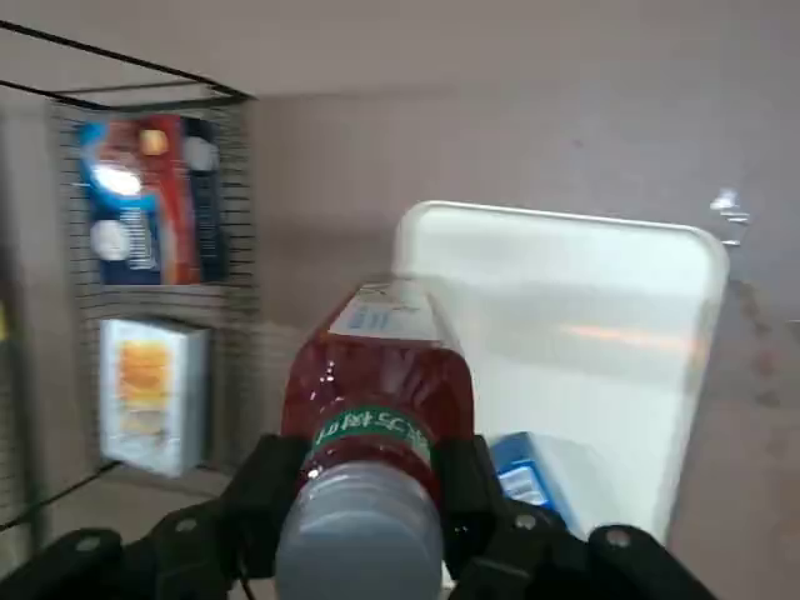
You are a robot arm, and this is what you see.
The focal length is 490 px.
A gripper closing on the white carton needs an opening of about 11.5 centimetres.
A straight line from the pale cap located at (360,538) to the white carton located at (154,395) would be 47.3 centimetres long.
